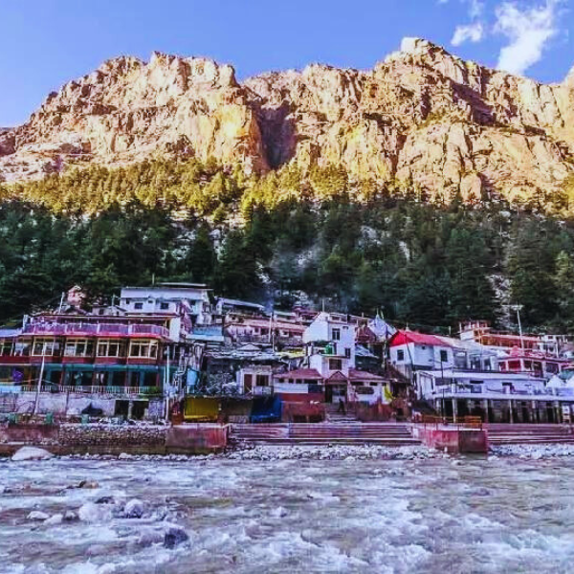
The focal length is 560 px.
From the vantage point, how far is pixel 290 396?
40531 mm

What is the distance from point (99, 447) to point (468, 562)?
22.6 meters

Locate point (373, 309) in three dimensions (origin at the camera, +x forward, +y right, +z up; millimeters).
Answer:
(77812, 12109, -3144)

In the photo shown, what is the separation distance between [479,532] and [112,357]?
33628 mm

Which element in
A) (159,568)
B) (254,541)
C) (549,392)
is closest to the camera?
(159,568)

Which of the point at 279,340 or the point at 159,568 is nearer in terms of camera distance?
the point at 159,568

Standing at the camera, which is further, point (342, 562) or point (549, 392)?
point (549, 392)

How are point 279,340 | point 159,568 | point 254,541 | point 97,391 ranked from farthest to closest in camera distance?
point 279,340, point 97,391, point 254,541, point 159,568

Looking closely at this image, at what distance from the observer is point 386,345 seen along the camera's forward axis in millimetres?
55188

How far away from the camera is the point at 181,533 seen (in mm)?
11648

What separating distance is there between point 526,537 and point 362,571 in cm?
471

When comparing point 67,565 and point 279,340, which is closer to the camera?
point 67,565

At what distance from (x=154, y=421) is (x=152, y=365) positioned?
797 centimetres

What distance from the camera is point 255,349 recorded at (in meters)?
47.4

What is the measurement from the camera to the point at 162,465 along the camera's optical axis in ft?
79.2

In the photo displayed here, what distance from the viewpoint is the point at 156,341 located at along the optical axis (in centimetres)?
4209

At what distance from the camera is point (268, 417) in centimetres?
3731

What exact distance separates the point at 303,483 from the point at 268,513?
5.03 metres

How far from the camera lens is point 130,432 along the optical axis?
94.5 feet

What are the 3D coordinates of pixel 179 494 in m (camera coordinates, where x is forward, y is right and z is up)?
(16.83, -3.26, -6.26)

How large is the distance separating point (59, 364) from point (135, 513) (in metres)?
30.1

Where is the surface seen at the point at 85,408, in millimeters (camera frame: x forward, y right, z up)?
(35656, -12906, -7817)

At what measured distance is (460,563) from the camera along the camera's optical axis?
10195 millimetres
